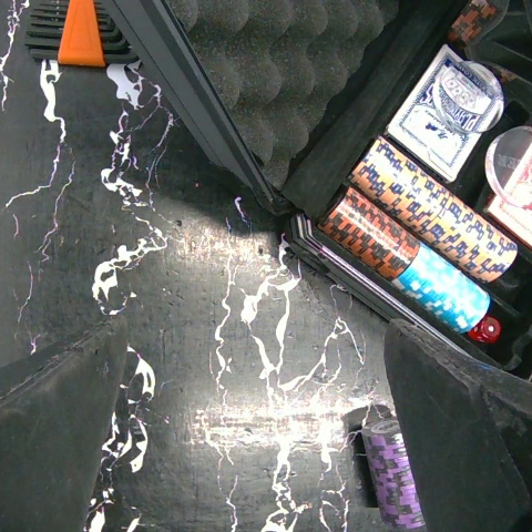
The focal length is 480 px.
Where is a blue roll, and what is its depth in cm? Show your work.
Location: (443, 292)
Edges: (410, 265), (480, 319)
Span in the image = sqrt((480 - 410)^2 + (319 - 265)^2) = 88 px
Physical span ≈ 6.6 cm
Depth = focal length * physical span / span in the image = 480 * 6.6 / 88 = 36.0 cm
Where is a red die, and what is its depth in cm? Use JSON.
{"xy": [487, 328], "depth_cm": 36.6}
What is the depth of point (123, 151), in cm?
34.9
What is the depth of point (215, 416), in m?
0.348
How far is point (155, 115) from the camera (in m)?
0.356
